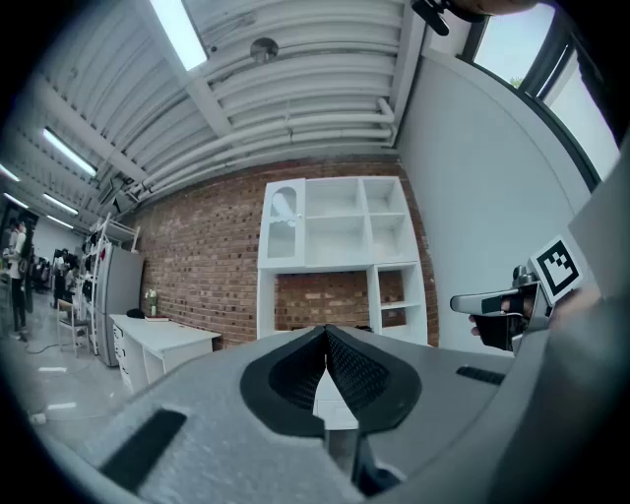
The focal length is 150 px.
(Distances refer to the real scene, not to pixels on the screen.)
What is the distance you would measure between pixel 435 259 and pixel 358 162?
118.0 cm

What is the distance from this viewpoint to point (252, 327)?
1065mm

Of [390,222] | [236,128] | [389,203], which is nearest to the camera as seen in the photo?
[390,222]

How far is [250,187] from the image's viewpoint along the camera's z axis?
4.680ft

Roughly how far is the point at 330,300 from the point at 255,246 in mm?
776

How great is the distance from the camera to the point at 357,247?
1.09 m

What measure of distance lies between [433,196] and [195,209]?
244.1 cm

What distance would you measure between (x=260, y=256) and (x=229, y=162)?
1309 mm

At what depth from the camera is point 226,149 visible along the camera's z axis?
130.3cm

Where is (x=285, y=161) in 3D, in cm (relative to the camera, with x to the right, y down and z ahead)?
(-35.6, -99.4, 147.7)

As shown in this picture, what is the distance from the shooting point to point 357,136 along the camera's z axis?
1.18 m

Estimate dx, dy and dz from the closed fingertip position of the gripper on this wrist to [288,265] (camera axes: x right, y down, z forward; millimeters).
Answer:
(-177, 24, 732)

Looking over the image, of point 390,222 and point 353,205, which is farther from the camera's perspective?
point 353,205

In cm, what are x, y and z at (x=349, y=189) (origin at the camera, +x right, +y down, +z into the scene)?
(24.4, -48.2, 108.4)

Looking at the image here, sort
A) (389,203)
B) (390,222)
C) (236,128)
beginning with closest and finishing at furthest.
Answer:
(390,222)
(389,203)
(236,128)

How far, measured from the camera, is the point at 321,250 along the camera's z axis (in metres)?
1.11

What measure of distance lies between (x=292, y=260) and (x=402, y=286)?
0.83 meters

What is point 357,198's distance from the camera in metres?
1.05

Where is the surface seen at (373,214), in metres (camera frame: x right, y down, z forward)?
(0.352, -0.241, 0.900)

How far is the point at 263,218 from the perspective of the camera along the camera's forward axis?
0.94 m

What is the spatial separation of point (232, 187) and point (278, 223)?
103.3 centimetres

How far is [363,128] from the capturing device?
3.894 feet

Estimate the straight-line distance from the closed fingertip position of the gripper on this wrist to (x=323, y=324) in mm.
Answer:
1037

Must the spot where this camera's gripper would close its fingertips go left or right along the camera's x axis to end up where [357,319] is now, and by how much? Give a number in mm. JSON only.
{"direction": "right", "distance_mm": 281}

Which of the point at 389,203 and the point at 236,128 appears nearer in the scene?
the point at 389,203

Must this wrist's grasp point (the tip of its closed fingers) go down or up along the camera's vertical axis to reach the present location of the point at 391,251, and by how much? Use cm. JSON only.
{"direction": "up", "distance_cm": 5.6}
